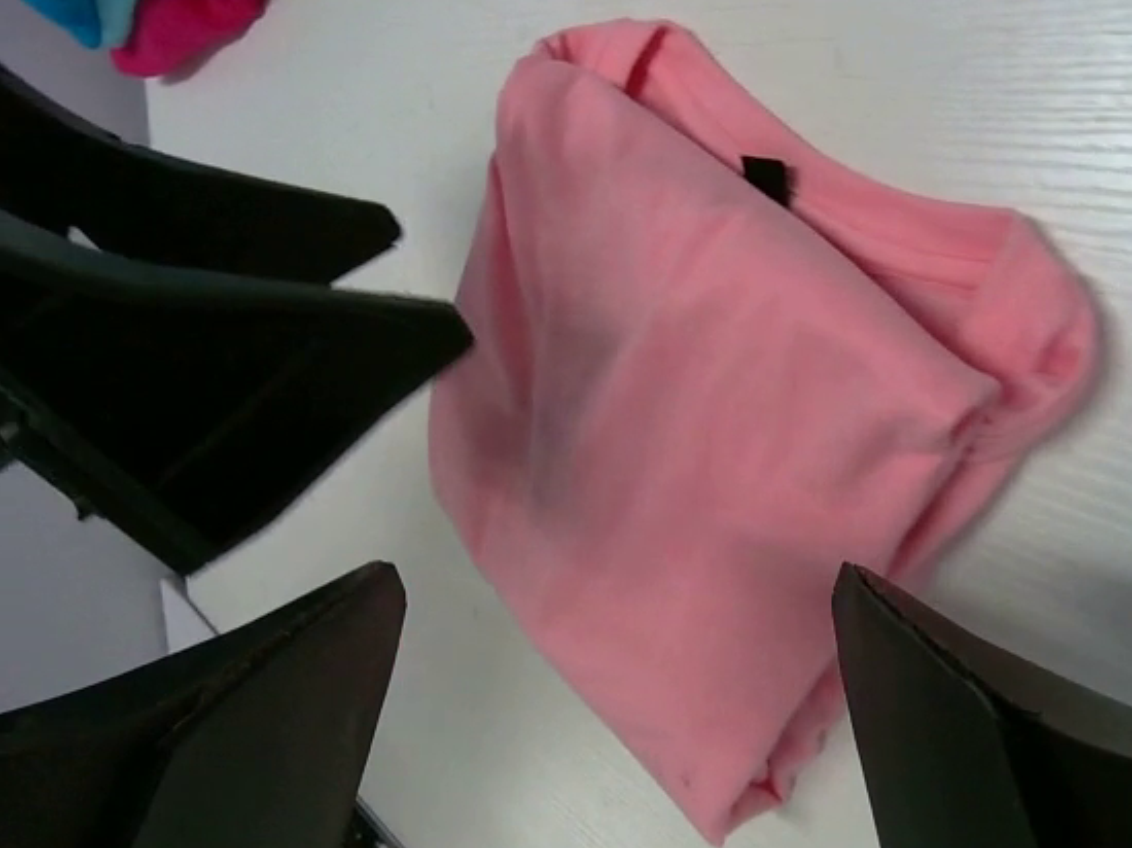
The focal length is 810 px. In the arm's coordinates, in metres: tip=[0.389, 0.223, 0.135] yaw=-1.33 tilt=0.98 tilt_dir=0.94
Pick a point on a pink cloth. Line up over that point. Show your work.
Pink cloth: at (721, 396)
Going straight down, the gripper lands at: (866, 507)
Offset right in the image ≈ -0.046 m
Offset up in the image ≈ 0.028 m
Image right, in the arm's axes = (cos(yaw), sin(yaw)) = (cos(-1.33), sin(-1.33)) = (0.238, -0.971)
Image up, in the arm's axes = (-sin(yaw), cos(yaw)) = (0.971, 0.238)
Move = offset right × image right + offset up × image up = -0.046 × (0.238, -0.971) + 0.028 × (0.971, 0.238) = (0.016, 0.051) m
Goal = tip + move = (0.389, 0.223) + (0.016, 0.051) = (0.405, 0.274) m
Length of the move = √(0.016² + 0.051²) = 0.053 m
Lined up before moving (within 0.02 m)? 0.053 ≥ 0.02, so no
